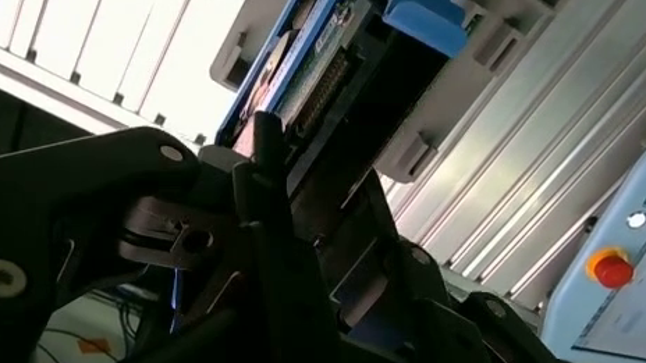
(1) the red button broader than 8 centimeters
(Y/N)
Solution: N
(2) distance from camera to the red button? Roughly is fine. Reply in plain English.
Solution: The red button is at a depth of 48 centimeters.
